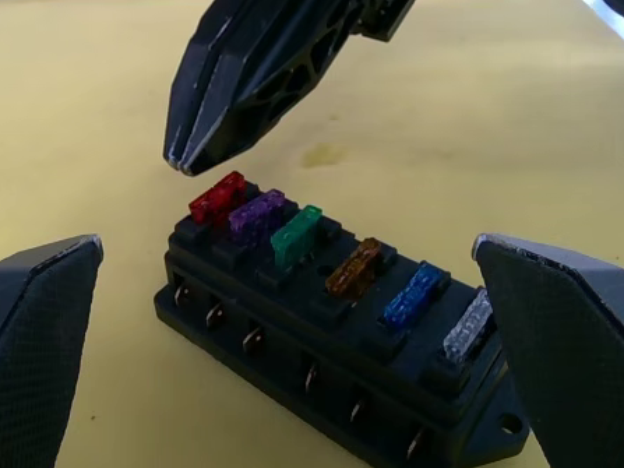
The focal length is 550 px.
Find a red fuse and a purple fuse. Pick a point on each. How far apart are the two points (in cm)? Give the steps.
Red fuse: pixel (225, 196), depth ≈ 16.7 cm
Purple fuse: pixel (256, 220), depth ≈ 15.9 cm
Difference in the image plane ≈ 1.1 cm
Depth difference = 16.7 - 15.9 = 0.8 cm
Distance = sqrt(difference in the image plane^2 + depth difference^2) = sqrt(1.1^2 + 0.8^2) = 1.4 cm
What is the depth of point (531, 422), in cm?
8.3
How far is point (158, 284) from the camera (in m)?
0.196
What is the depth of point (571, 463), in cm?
7.3
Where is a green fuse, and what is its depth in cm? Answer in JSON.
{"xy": [293, 240], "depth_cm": 15.0}
